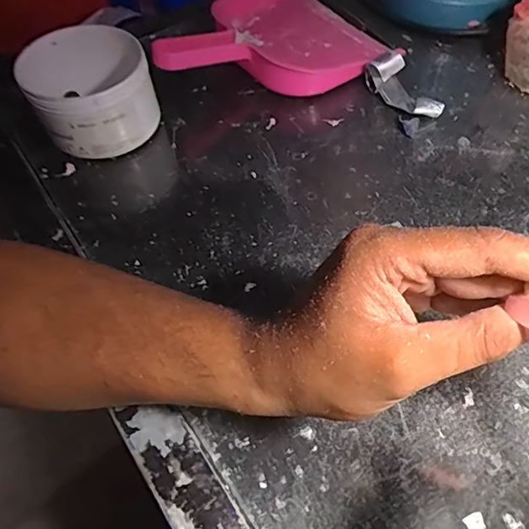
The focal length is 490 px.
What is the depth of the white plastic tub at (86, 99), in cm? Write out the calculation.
Opposite edges: (20, 89), (155, 90)
Physical size: about 10.9 cm
Apparent size = sqrt((155 - 20)^2 + (90 - 89)^2) = 135 px
Distance from the camera = focal length * physical size / apparent size = 490 * 10.9 / 135 = 39.6 cm
